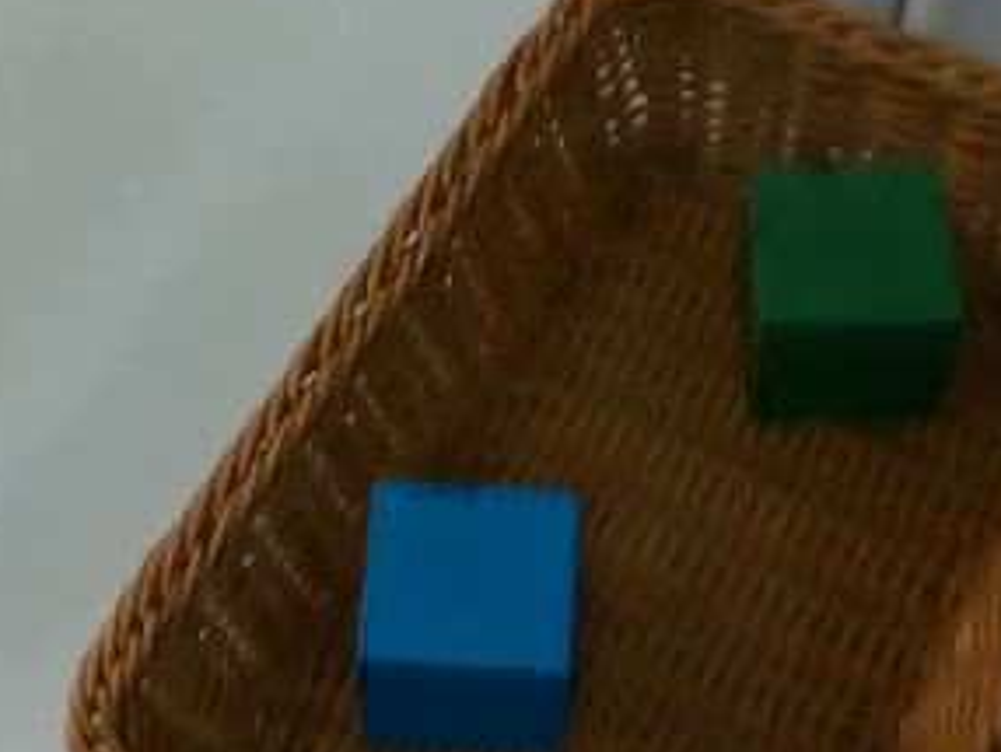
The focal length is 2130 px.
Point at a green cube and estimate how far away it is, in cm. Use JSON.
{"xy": [852, 260], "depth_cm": 53.7}
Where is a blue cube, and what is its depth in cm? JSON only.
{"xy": [470, 564], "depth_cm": 50.3}
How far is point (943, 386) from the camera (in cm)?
55.3
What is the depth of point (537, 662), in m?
0.489
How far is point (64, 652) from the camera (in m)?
0.571
